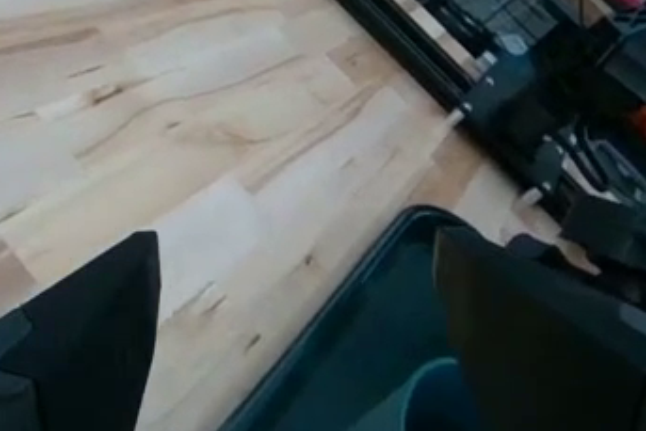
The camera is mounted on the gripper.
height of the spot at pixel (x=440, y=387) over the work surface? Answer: The spot at pixel (x=440, y=387) is 0.103 metres above the work surface.
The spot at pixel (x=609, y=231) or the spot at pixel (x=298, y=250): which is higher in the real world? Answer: Of the spot at pixel (x=609, y=231) and the spot at pixel (x=298, y=250), the spot at pixel (x=609, y=231) is higher.
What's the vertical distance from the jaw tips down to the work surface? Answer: The fingertips are 0.174 metres off the work surface.
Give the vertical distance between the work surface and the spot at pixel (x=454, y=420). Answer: Measured up from the work surface, the spot at pixel (x=454, y=420) is at 0.091 metres.
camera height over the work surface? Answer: The camera is 0.246 metres above the work surface.
